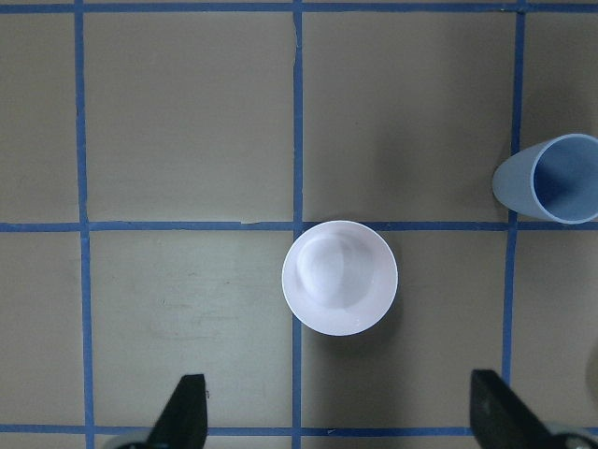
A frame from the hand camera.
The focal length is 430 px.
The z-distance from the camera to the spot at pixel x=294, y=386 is 50 cm.
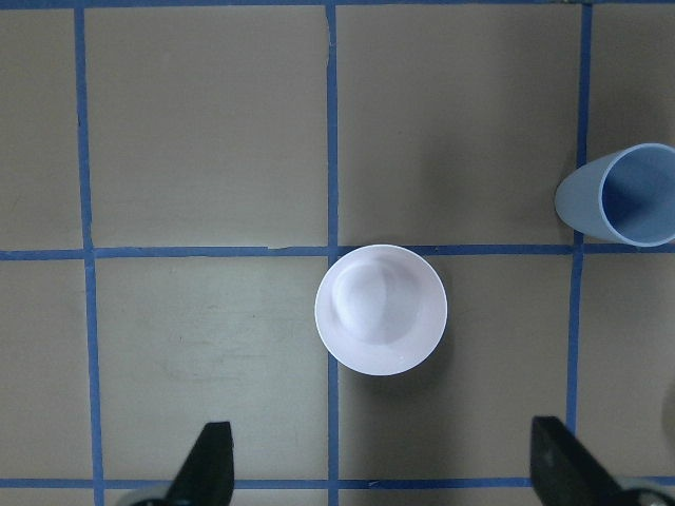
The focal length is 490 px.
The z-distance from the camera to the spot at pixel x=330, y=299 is 48 cm.
